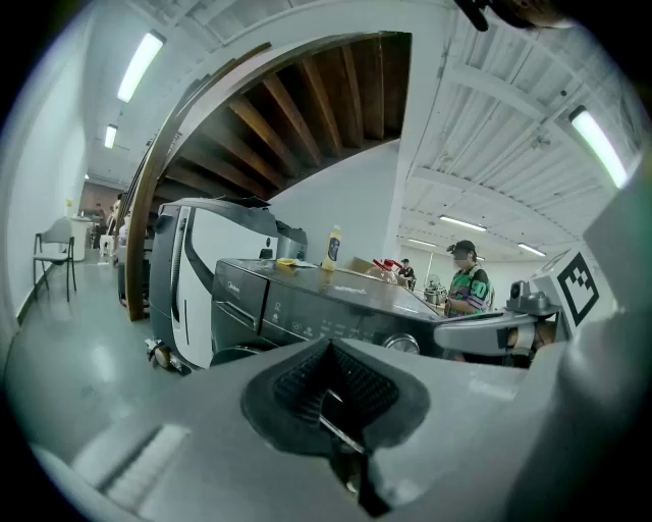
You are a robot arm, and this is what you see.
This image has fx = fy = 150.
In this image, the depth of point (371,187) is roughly 1.474m.
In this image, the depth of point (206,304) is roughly 0.524m.
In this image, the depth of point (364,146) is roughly 1.431m.
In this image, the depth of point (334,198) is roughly 1.544m.
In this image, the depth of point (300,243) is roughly 1.358m.
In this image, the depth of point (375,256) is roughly 1.503m.
